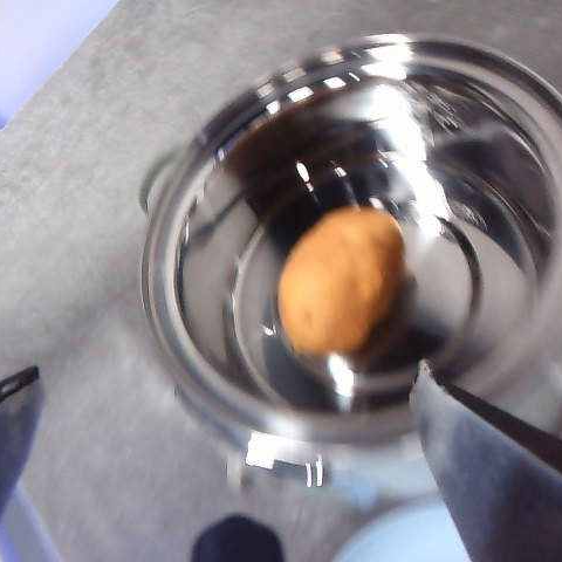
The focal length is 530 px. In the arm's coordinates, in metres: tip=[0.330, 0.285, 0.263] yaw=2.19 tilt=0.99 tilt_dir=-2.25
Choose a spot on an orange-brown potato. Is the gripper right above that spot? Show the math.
Orange-brown potato: pixel (340, 282)
Where the gripper would land: (372, 519)
Gap right in the picture ≈ 0.014 m (as if seen from straight overhead; perspective puts the point's pixel left of the landing spot)
Gap up in the picture ≈ 0.104 m
Picture right, in the arm's axes = (cos(yaw), sin(yaw)) = (cos(2.19), sin(2.19)) = (-0.580, 0.814)
Picture up, in the arm's axes = (-sin(yaw), cos(yaw)) = (-0.814, -0.580)
Move = gap right · picture right + gap up · picture up = 0.014 · (-0.580, 0.814) + 0.104 · (-0.814, -0.580) = (-0.093, -0.049) m
Target = tip + move = (0.330, 0.285) + (-0.093, -0.049) = (0.237, 0.236) m
Length of the move = √((-0.093)² + (-0.049)²) = 0.105 m
Lined up (within 0.02 m)? 0.105 ≥ 0.02, so no
